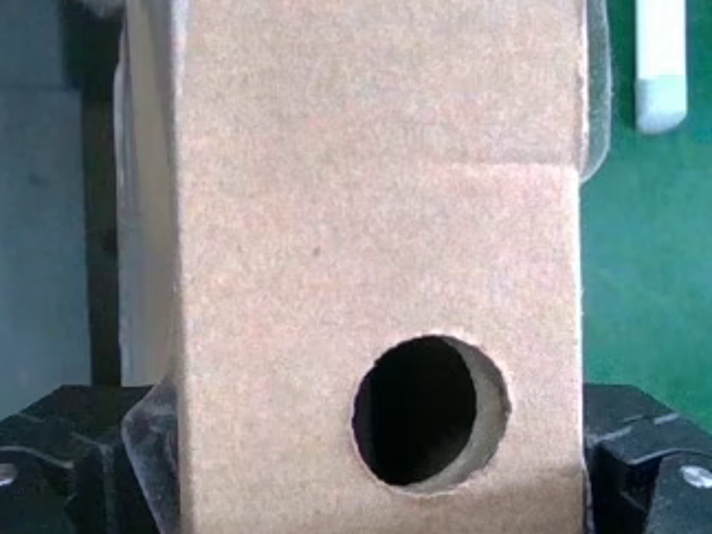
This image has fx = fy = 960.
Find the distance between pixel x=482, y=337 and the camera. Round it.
5 inches

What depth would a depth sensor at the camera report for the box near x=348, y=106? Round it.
5 inches

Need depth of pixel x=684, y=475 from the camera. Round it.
4 inches

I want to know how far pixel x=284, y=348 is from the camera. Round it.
4 inches

